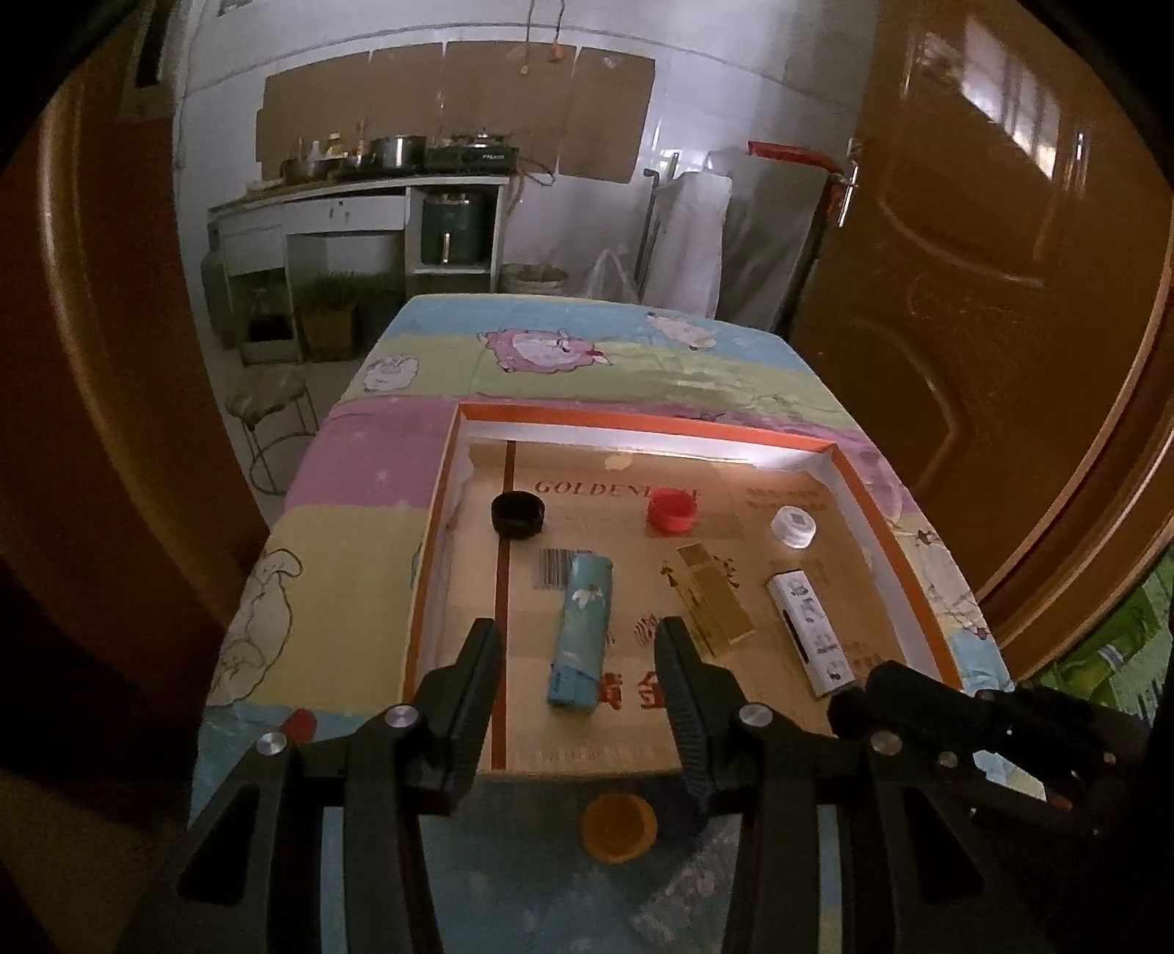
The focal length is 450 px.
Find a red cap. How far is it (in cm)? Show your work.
Pixel: (672, 511)
Edge pixels: (647, 508), (695, 516)
Size in pixels = sqrt((695 - 647)^2 + (516 - 508)^2) = 49 px
Real size ≈ 3.0 cm
Depth = focal length * real size / size in pixels = 450 * 3.0 / 49 = 27.6 cm
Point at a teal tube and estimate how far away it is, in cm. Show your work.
Pixel: (582, 618)
Edge pixels: (560, 627), (607, 635)
Size in pixels = sqrt((607 - 560)^2 + (635 - 627)^2) = 48 px
Real size ≈ 2.2 cm
Depth = focal length * real size / size in pixels = 450 * 2.2 / 48 = 20.6 cm
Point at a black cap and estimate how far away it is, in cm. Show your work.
Pixel: (518, 512)
Edge pixels: (491, 515), (544, 515)
Size in pixels = 544 - 491 = 53 px
Real size ≈ 3.0 cm
Depth = focal length * real size / size in pixels = 450 * 3.0 / 53 = 25.5 cm
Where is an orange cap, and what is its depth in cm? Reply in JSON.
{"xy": [618, 828], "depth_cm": 14.4}
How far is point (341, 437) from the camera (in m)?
0.29
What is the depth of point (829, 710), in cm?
12.4
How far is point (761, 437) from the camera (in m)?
0.32
